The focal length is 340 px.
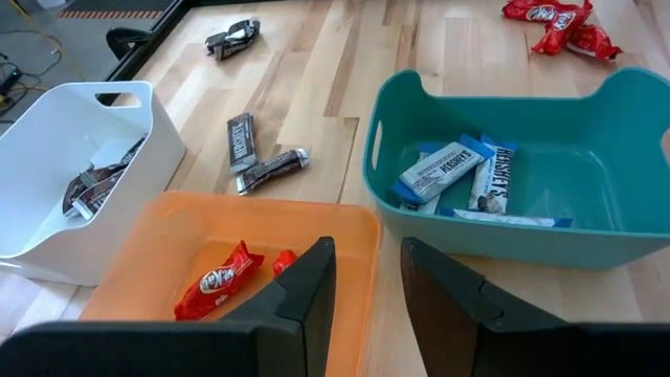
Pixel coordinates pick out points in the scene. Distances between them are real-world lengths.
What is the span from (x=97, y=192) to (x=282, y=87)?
9.23 inches

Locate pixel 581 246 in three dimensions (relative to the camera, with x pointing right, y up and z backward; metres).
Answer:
(0.144, -0.033, -0.199)

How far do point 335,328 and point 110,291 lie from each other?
0.160 m

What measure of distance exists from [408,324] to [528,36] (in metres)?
0.377

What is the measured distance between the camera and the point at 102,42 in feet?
8.346

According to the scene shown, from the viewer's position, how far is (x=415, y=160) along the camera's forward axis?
1.052 feet

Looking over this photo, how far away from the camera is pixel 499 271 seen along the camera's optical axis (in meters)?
0.253

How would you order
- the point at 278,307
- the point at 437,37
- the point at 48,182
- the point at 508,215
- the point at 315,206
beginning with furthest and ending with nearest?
the point at 437,37, the point at 48,182, the point at 508,215, the point at 315,206, the point at 278,307

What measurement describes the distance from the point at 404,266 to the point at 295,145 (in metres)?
0.284

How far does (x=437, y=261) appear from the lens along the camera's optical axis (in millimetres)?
85

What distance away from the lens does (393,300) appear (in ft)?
0.835

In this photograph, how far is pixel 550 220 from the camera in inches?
10.15

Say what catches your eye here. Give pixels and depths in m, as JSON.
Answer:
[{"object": "orange tray", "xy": [251, 241], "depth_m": 0.282}]

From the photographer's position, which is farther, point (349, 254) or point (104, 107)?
point (104, 107)

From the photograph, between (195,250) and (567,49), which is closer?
(195,250)

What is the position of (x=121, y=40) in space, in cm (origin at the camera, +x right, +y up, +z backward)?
(-34.0, 23.8, -52.8)

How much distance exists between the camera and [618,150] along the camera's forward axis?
0.266m

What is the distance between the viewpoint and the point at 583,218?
10.31 inches
